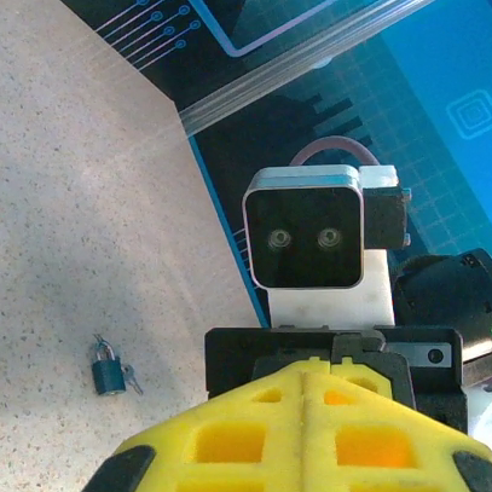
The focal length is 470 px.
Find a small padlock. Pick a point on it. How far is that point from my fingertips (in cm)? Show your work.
Where the fingertips would meet: at (301, 399), depth ≈ 9.3 cm
Small padlock: at (105, 369), depth ≈ 35.2 cm
Ahead = object depth - fingertip depth = 35.2 - 9.3 = 25.9 cm
Right of the fingertips ≈ -14.3 cm
Down from the fingertips ≈ 7.3 cm
Total distance = √(ahead² + right² + down²) = √(25.9² + (-14.3)² + 7.3²) = 30.5 cm
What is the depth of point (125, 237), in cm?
49.1
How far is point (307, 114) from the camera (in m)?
0.894
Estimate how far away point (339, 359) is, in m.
0.162
